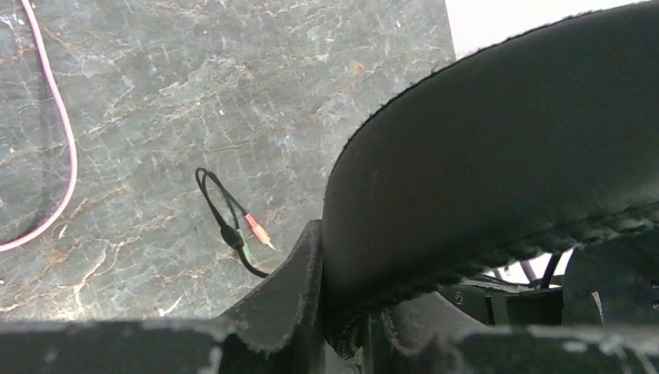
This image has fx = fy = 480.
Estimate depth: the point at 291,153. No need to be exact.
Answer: 20 in
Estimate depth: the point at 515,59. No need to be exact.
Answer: 3 in
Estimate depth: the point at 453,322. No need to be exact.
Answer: 3 in
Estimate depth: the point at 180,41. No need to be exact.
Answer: 17 in
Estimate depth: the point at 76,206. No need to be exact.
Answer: 14 in
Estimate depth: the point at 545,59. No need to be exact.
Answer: 3 in
